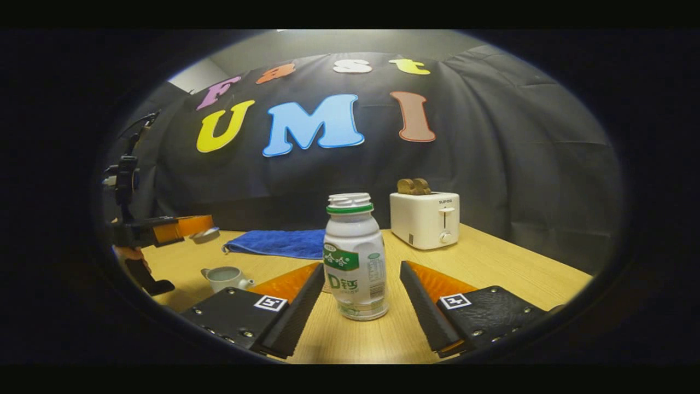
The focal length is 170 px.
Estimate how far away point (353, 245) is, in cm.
14.1
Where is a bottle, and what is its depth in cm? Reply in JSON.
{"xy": [353, 242], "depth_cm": 14.1}
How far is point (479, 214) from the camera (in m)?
0.497
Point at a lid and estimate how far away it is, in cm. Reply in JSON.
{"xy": [351, 203], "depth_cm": 14.4}
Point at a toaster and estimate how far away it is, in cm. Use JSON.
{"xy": [424, 214], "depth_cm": 32.4}
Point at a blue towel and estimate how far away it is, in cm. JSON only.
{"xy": [290, 244], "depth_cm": 40.4}
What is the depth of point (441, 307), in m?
0.063
